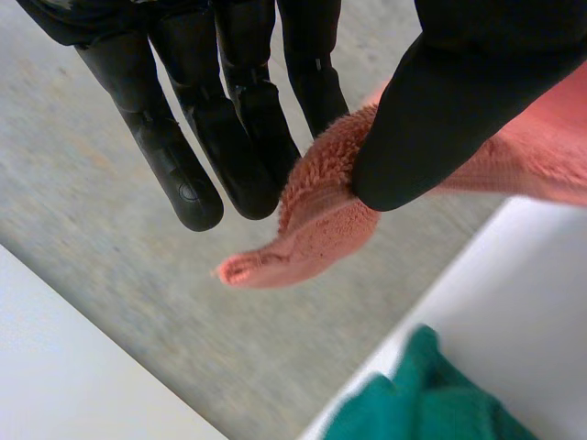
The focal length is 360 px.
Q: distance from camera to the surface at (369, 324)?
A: Depth: 64.7 centimeters.
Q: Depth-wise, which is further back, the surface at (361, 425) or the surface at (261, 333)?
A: It would be the surface at (261, 333).
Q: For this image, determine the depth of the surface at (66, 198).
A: 62.5 centimeters from the camera.
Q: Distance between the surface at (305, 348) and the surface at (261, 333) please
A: It comes to 8.4 centimeters.
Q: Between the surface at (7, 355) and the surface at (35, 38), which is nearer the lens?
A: It looks like the surface at (7, 355) is nearer.
